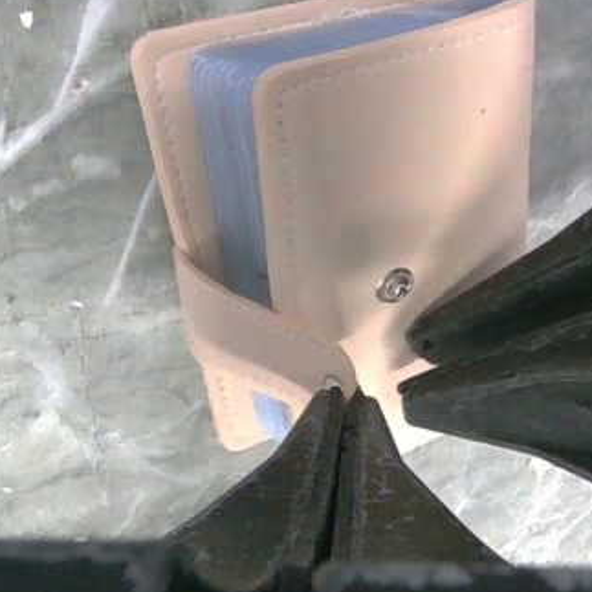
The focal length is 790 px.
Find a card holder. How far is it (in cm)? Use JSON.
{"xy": [338, 105], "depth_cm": 13.5}
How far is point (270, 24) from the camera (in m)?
0.152
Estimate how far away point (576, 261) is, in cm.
14.5
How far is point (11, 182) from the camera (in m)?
0.150
